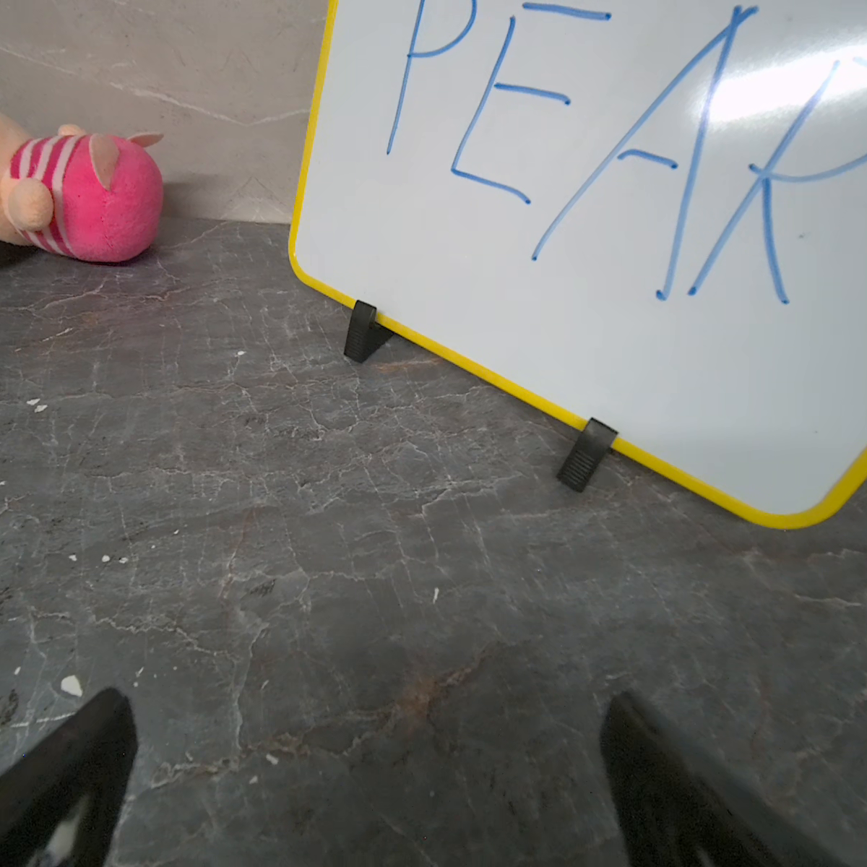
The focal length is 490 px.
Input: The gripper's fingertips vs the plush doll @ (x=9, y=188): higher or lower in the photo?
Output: In the photo, the gripper's fingertips appear lower than the plush doll @ (x=9, y=188).
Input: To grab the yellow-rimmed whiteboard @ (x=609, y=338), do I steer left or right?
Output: From the hand's current position, the yellow-rimmed whiteboard @ (x=609, y=338) is to the right.
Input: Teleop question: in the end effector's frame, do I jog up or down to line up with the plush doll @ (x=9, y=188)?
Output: To aim directly at the plush doll @ (x=9, y=188), the end effector must shift, in its own frame, up.
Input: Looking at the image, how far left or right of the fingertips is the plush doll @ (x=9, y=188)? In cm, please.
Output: With respect to the gripper tips, the lateral displacement of the plush doll @ (x=9, y=188) is 22.9 centimetres to the left.
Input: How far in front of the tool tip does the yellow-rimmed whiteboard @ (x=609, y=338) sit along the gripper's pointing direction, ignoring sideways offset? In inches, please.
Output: The yellow-rimmed whiteboard @ (x=609, y=338) lies ahead of the gripper tips, along the gripper axis, by 5.7 inches.
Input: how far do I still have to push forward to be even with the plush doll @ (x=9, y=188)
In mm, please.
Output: For the fingertips to be even with the plush doll @ (x=9, y=188), the arm must advance 265 millimetres.
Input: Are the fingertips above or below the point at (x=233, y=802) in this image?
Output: The fingertips appear above the point at (x=233, y=802) in the image.
